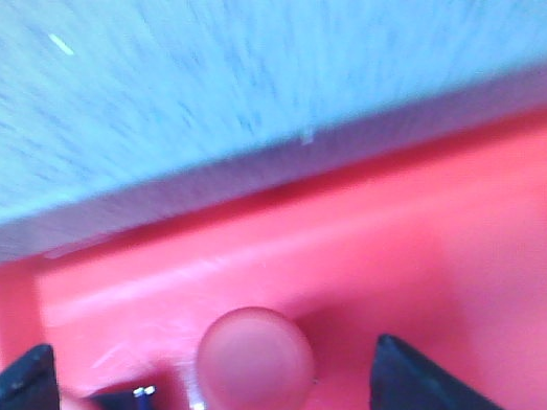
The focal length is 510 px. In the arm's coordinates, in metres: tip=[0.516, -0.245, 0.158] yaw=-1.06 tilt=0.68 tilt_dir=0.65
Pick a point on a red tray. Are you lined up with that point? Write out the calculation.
Red tray: pixel (405, 251)
Going straight down, the gripper lands at: (241, 387)
Error right in the image ≈ 0.072 m
Error up in the image ≈ 0.062 m
Image right, in the arm's axes = (cos(yaw), sin(yaw)) = (cos(-1.06), sin(-1.06)) = (0.489, -0.872)
Image up, in the arm's axes = (-sin(yaw), cos(yaw)) = (0.872, 0.489)
Move = error right × image right + error up × image up = 0.072 × (0.489, -0.872) + 0.062 × (0.872, 0.489) = (0.089, -0.032) m
Target = tip + move = (0.516, -0.245) + (0.089, -0.032) = (0.605, -0.277) m
Distance to move = √(0.089² + (-0.032)²) = 0.095 m
Lined up (within 0.02 m)? 0.095 ≥ 0.02, so no
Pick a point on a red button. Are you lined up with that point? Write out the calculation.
Red button: pixel (255, 364)
Going straight down, the gripper lands at: (241, 387)
Error right in the image ≈ 0.005 m
Error up in the image ≈ 0.006 m
Image right, in the arm's axes = (cos(yaw), sin(yaw)) = (cos(-1.06), sin(-1.06)) = (0.489, -0.872)
Image up, in the arm's axes = (-sin(yaw), cos(yaw)) = (0.872, 0.489)
Move = error right × image right + error up × image up = 0.005 × (0.489, -0.872) + 0.006 × (0.872, 0.489) = (0.008, -0.001) m
Target = tip + move = (0.516, -0.245) + (0.008, -0.001) = (0.524, -0.246) m
Distance to move = √(0.008² + (-0.001)²) = 0.008 m
Lined up (within 0.02 m)? 0.008 < 0.02, so yes
